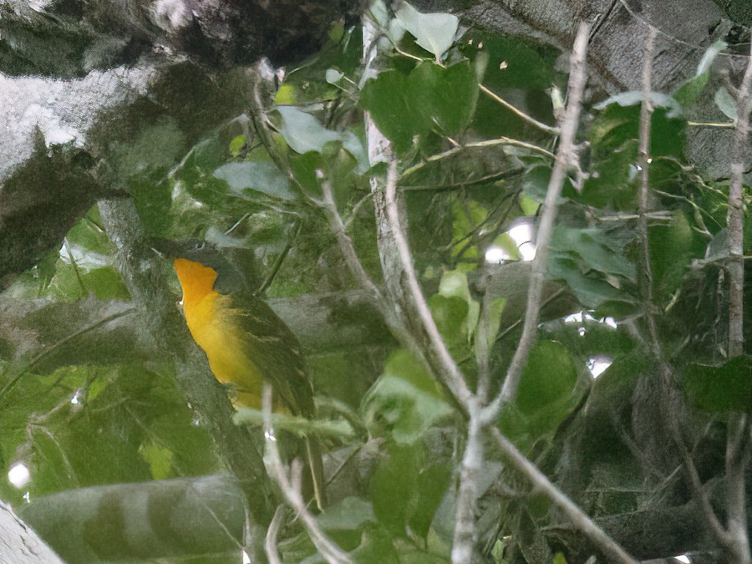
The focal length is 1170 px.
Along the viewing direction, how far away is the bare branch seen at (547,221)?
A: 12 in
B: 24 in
B
